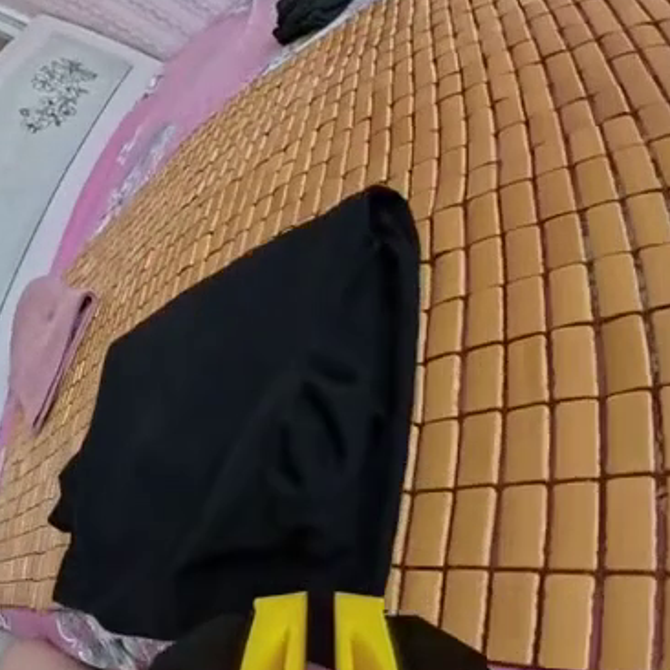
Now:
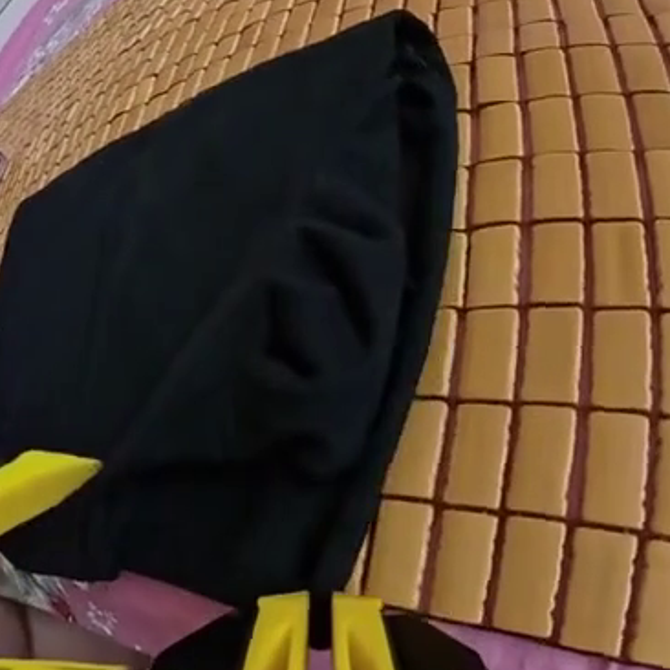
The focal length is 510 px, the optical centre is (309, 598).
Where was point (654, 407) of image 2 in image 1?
[598, 472]
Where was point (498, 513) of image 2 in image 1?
[488, 569]
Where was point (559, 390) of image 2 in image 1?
[526, 471]
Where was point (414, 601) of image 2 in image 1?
hidden
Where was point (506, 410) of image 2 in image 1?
[488, 492]
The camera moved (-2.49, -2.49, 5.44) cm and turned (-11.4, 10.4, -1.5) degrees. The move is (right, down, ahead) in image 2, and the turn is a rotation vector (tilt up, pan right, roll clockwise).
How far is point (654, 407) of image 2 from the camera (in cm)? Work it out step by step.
Match in image 1: (598, 472)
Lens distortion: too large to triangulate
Estimated depth ≈ 13.4 cm
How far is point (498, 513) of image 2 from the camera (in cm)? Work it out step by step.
Match in image 1: (488, 569)
Lens distortion: too large to triangulate
Estimated depth ≈ 16.2 cm
